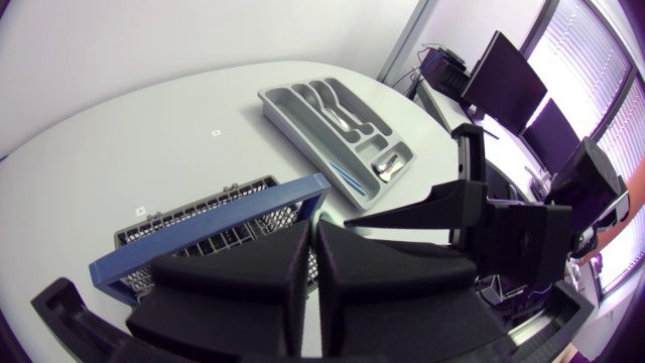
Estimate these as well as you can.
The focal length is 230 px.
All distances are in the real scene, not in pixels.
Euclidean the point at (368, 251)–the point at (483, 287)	491 millimeters
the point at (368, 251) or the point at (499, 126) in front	The point at (368, 251)
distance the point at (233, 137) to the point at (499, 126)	1897 millimeters
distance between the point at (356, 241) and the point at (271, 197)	98 millimeters
